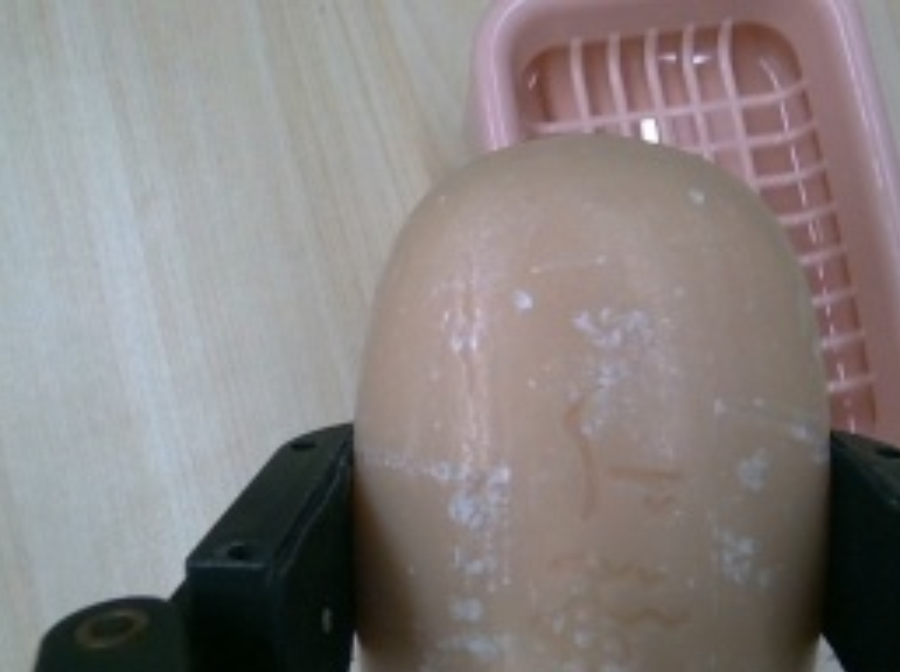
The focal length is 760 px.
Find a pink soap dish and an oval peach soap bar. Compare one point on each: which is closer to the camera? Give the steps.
Pink soap dish: pixel (737, 78), depth ≈ 16.7 cm
Oval peach soap bar: pixel (590, 400), depth ≈ 6.9 cm
Comparison: 6.9 < 16.7
Answer: oval peach soap bar
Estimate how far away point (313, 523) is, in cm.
7.2
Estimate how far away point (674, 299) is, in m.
0.07
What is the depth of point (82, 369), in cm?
17.7
